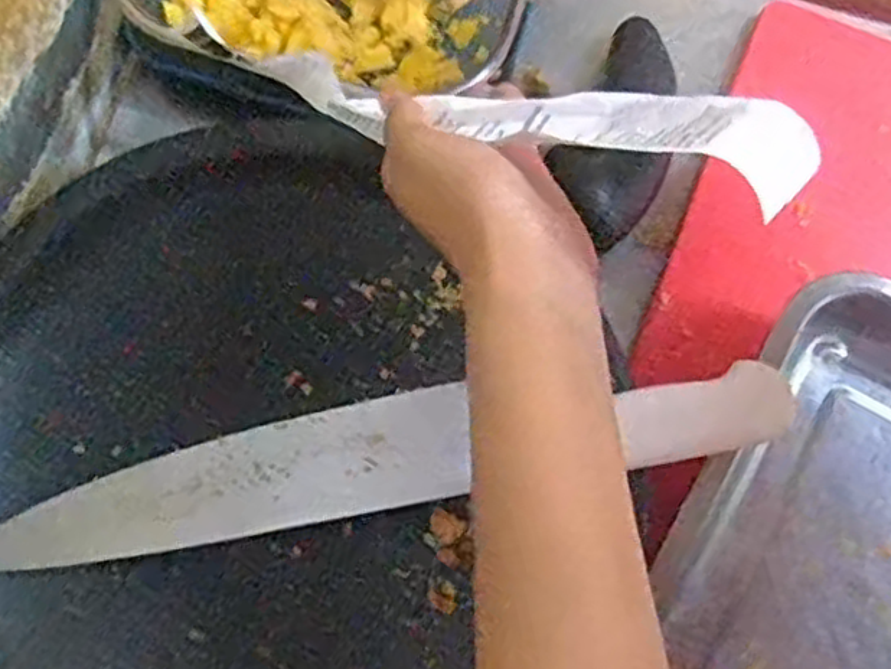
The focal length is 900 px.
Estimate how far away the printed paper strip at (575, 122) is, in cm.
36.0
